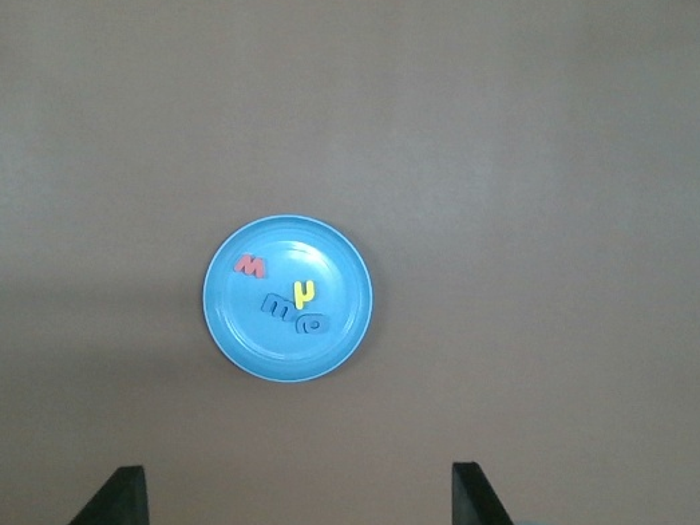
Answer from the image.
Compute the depth of the point at (182, 280) in camera coordinates. Round it. 62 cm or so.
I'm checking: the point at (114, 218) further than 130 cm from the camera? no
From the point at (182, 280), how far is the point at (114, 218)? Round it. Best guess: 11 cm.
In this picture, how far from the camera is the point at (258, 434)? Round it. About 64 cm.
What's the range from the camera to the point at (55, 414)? Round it. About 62 cm.
Tell me the distance from the camera to the point at (556, 447). Round it. That's 66 cm.
Please give distance of the point at (556, 447) from the point at (423, 346). Round it. approx 22 cm
How far into the scene is the point at (423, 346), counting from the camera? Round it. Around 64 cm.
